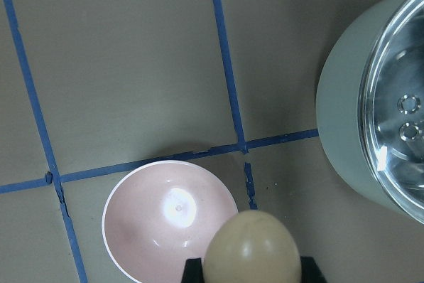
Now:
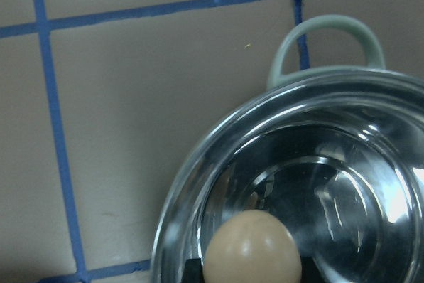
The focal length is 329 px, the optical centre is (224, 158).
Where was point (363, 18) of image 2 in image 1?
out of view
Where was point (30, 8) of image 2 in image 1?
out of view
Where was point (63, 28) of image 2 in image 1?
out of view
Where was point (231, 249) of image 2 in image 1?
moved
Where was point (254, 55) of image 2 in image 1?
out of view
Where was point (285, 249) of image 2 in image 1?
moved
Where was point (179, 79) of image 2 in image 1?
out of view
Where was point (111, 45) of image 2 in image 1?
out of view
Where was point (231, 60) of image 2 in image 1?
out of view
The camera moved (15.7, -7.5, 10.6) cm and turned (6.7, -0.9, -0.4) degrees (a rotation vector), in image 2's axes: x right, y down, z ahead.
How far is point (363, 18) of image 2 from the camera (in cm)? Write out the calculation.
Same point in image 1: out of view, so can't triangulate
Depth ≈ 30.7 cm
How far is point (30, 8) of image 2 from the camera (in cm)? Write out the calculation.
Same point in image 1: out of view, so can't triangulate
Depth ≈ 29.2 cm
